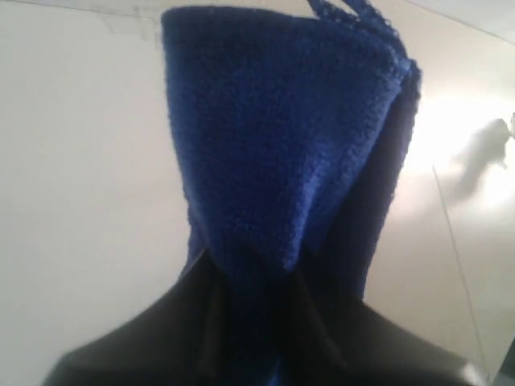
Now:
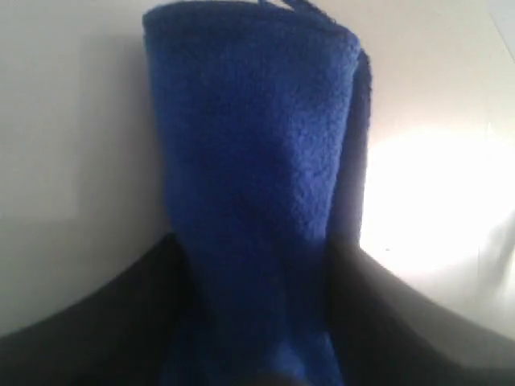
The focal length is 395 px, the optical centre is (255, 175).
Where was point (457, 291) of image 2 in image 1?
[419, 203]
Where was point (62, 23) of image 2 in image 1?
[137, 134]
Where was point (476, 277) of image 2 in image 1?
[440, 191]
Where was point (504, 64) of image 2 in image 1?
[423, 24]
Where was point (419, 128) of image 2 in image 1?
hidden
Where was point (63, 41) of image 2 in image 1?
[140, 140]
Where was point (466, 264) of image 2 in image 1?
[423, 183]
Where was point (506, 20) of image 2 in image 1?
out of view
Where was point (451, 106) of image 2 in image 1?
hidden
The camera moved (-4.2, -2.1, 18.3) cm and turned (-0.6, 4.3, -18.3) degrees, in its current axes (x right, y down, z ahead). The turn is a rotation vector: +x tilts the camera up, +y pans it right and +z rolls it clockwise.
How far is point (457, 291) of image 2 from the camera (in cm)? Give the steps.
Same point in image 1: (419, 203)
Lens distortion: small
Corrected for the turn = (419, 203) rotated by (0.6, -4.3, 18.3) degrees = (370, 242)
Parallax in x = 370 - 457 = -87 px
Pixels from centre = 370 - 255 = 115 px
Depth = (focal length * move right - pixels from centre * move ahead) / parallax = (395 * (-4.2) - 115 * 18.3) / (-87) = (-1659 - 2104.5) / (-87) = -3763.5 / (-87) = 43.3 cm
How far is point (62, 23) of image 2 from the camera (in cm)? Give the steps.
Same point in image 1: (137, 134)
Lens distortion: small
Corrected for the turn = (137, 134) rotated by (0.6, -4.3, 18.3) degrees = (124, 88)
Parallax in y = 88 - 23 = 65 px
Pixels from centre = 88 - 175 = -87 px
Depth = (focal length * move down - pixels from centre * move ahead) / parallax = (395 * (-2.1) - (-87) * 18.3) / 65 = (-829.5 - (-1592.1)) / 65 = 762.6 / 65 = 11.7 cm
